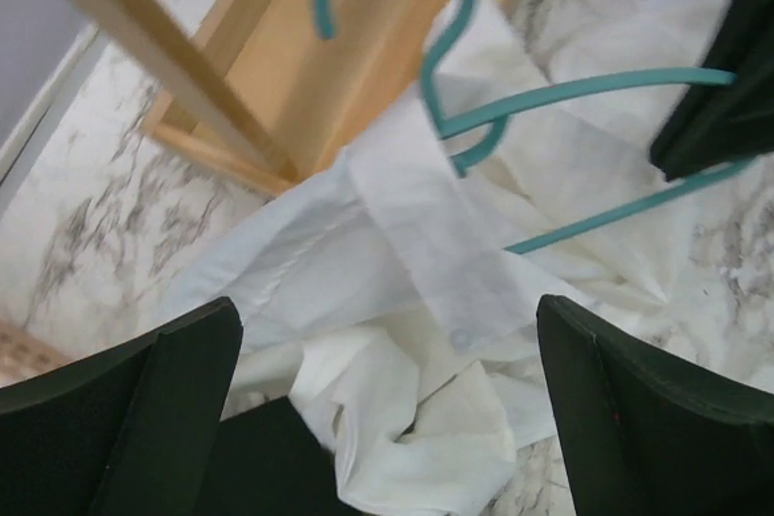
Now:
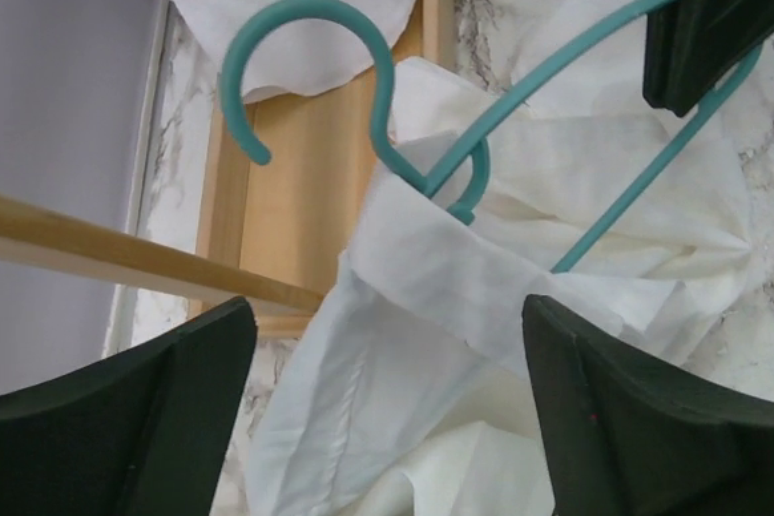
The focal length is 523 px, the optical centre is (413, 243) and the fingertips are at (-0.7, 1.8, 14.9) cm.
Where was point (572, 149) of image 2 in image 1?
[576, 150]
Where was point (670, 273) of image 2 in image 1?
[594, 290]
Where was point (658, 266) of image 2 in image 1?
[587, 280]
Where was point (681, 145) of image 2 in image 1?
[661, 200]
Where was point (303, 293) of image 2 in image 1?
[279, 152]
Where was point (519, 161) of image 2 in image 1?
[527, 137]
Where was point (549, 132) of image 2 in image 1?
[564, 126]
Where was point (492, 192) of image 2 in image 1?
[491, 151]
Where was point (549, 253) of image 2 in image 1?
[512, 230]
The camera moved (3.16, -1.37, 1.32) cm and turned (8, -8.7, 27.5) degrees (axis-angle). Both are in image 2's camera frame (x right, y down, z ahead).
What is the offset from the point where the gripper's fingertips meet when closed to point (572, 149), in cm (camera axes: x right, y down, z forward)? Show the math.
Match in image 1: (576, 150)
Lens distortion: small
Without the rotation = (576, 150) rotated by (-8, 8.7, -27.5) degrees = (612, 133)
Parallax in x = 612 − 572 = 40 px
Pixels from centre = 612 − 413 = 199 px
Depth = (focal length × move right − pixels from centre × move ahead) / parallax = (523 × 3.16 − 199 × 1.32) / 40 = (1652.68 − 262.68) / 40 = 1390 / 40 = 34.8 cm
Right of the camera = (x − centre x) × depth / focal length = (572 − 413) × 34.8 / 523 = 10.6 cm
Down from the camera = (y − centre y) × depth / focal length = (149 − 243) × 34.8 / 523 = -6.3 cm
From the fingertips = (right, down, depth) − fingertips = (10.6, -6.3, 34.8) − (-0.7, 1.8, 14.9) = (11.3, -8.1, 19.9) cm
If I closed now, would that point be between the fingertips? no
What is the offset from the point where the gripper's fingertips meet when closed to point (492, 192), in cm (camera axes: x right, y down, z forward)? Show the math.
Match in image 1: (491, 151)
Lens distortion: small
Without the rotation = (491, 151) rotated by (-8, 8.7, -27.5) degrees = (534, 176)
Parallax in x = 534 − 492 = 42 px
Pixels from centre = 534 − 413 = 121 px
Depth = (focal length × move right − pixels from centre × move ahead) / parallax = (523 × 3.16 − 121 × 1.32) / 42 = (1652.68 − 159.72) / 42 = 1492.96 / 42 = 35.5 cm
Right of the camera = (x − centre x) × depth / focal length = (492 − 413) × 35.5 / 523 = 5.4 cm
Down from the camera = (y − centre y) × depth / focal length = (192 − 243) × 35.5 / 523 = -3.5 cm
From the fingertips = (right, down, depth) − fingertips = (5.4, -3.5, 35.5) − (-0.7, 1.8, 14.9) = (6.1, -5.3, 20.6) cm
If I closed now, would that point be between the fingertips? no
